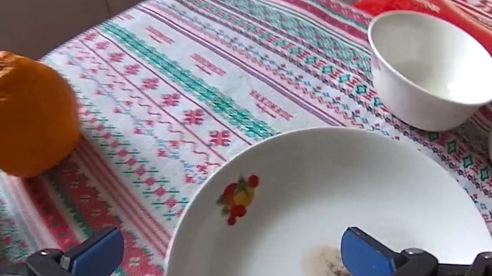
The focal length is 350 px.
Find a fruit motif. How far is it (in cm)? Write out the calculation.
Location: (238, 195)
Edges: (226, 216), (251, 175)
Apparent span = sqrt((251 - 226)^2 + (216 - 175)^2) = 48 px
Real span ≈ 2.7 cm
Depth = focal length * real span / apparent span = 350 * 2.7 / 48 = 19.7 cm
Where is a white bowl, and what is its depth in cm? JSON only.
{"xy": [433, 73], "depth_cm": 26.5}
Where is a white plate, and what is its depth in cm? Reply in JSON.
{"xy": [324, 180], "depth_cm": 20.7}
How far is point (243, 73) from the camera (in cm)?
28.6
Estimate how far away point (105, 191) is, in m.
0.22
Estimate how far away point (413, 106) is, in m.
0.21
